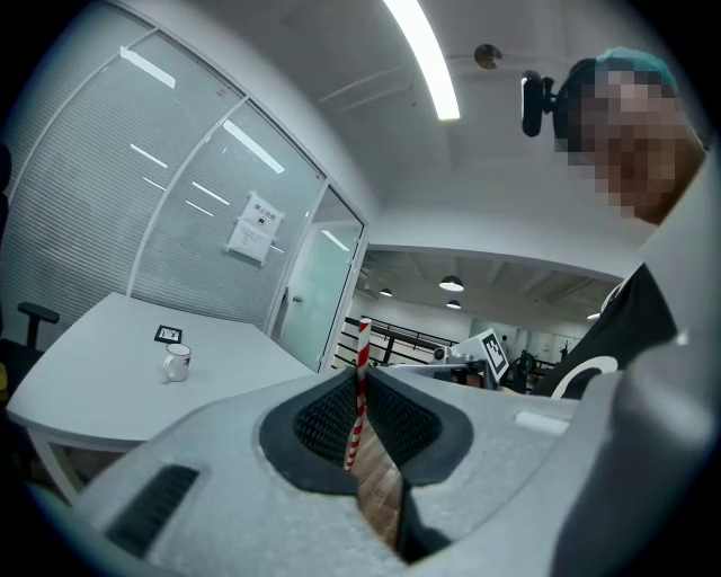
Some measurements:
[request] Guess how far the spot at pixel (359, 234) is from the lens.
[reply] about 249.5 centimetres
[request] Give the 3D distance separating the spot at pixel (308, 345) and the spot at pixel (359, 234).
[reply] about 172.4 centimetres
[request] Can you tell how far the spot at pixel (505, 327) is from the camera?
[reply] about 550.1 centimetres
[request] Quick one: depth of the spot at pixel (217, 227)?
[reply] about 94.7 centimetres
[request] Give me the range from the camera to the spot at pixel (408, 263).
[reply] about 561.5 centimetres
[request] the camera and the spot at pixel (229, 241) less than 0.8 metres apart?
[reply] no
